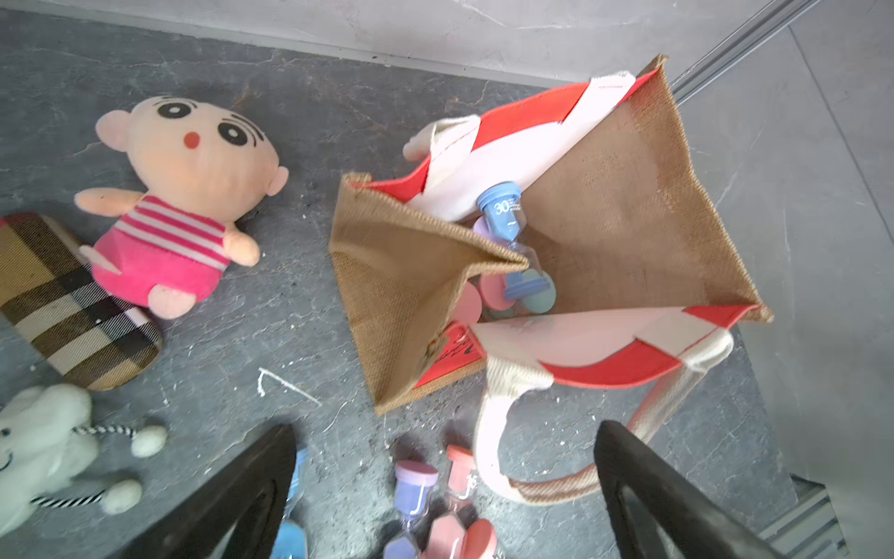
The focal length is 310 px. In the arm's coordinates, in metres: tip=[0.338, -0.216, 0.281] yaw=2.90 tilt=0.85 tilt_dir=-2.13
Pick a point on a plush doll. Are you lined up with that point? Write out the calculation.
Plush doll: pixel (203, 158)
Spot straight below the gripper: (364, 399)
Error right in the picture ≈ -0.153 m
Error up in the picture ≈ 0.184 m
Picture right, in the arm's axes = (cos(yaw), sin(yaw)) = (cos(2.90), sin(2.90)) = (-0.971, 0.239)
Picture up, in the arm's axes = (-sin(yaw), cos(yaw)) = (-0.239, -0.971)
Move = error right × picture right + error up × picture up = -0.153 × (-0.971, 0.239) + 0.184 × (-0.239, -0.971) = (0.105, -0.215) m
Target = tip + move = (0.338, -0.216) + (0.105, -0.215) = (0.443, -0.431) m
Length of the move = √(0.105² + (-0.215)²) = 0.239 m
Lined up (within 0.02 m)? 0.239 ≥ 0.02, so no
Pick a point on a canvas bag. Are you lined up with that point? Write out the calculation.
Canvas bag: pixel (625, 234)
Spot straight below the gripper: (364, 399)
Error right in the picture ≈ 0.198 m
Error up in the picture ≈ 0.130 m
Picture right, in the arm's axes = (cos(yaw), sin(yaw)) = (cos(2.90), sin(2.90)) = (-0.971, 0.239)
Picture up, in the arm's axes = (-sin(yaw), cos(yaw)) = (-0.239, -0.971)
Move = error right × picture right + error up × picture up = 0.198 × (-0.971, 0.239) + 0.130 × (-0.239, -0.971) = (-0.223, -0.079) m
Target = tip + move = (0.338, -0.216) + (-0.223, -0.079) = (0.115, -0.295) m
Length of the move = √((-0.223)² + (-0.079)²) = 0.237 m
Lined up (within 0.02 m)? 0.237 ≥ 0.02, so no
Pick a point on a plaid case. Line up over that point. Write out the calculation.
Plaid case: pixel (98, 338)
Spot straight below the gripper: (364, 399)
Error right in the picture ≈ -0.216 m
Error up in the picture ≈ 0.049 m
Picture right, in the arm's axes = (cos(yaw), sin(yaw)) = (cos(2.90), sin(2.90)) = (-0.971, 0.239)
Picture up, in the arm's axes = (-sin(yaw), cos(yaw)) = (-0.239, -0.971)
Move = error right × picture right + error up × picture up = -0.216 × (-0.971, 0.239) + 0.049 × (-0.239, -0.971) = (0.198, -0.099) m
Target = tip + move = (0.338, -0.216) + (0.198, -0.099) = (0.536, -0.315) m
Length of the move = √(0.198² + (-0.099)²) = 0.221 m
Already lined up (within 0.02 m)? 0.221 ≥ 0.02, so no
